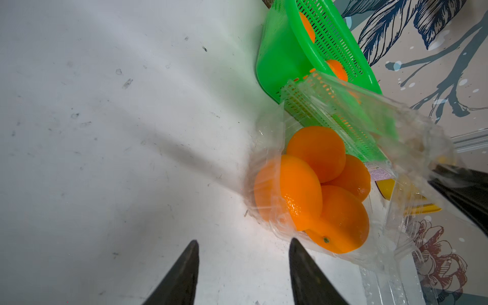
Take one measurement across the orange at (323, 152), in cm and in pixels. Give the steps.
Actual size: about 6.9 cm
Endpoints: (297, 131), (342, 169)
Size in pixels = sqrt((342 - 297)^2 + (169 - 131)^2) = 59 px
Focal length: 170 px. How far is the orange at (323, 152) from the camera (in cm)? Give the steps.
Distance from the camera = focal length * actual size / size in pixels = 170 * 6.9 / 59 = 19.9 cm
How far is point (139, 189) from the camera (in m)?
0.128
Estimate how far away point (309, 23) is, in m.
0.337
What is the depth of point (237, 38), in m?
0.272
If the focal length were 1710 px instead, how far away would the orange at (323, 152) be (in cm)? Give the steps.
Distance from the camera = focal length * actual size / size in pixels = 1710 * 6.9 / 59 = 200.0 cm
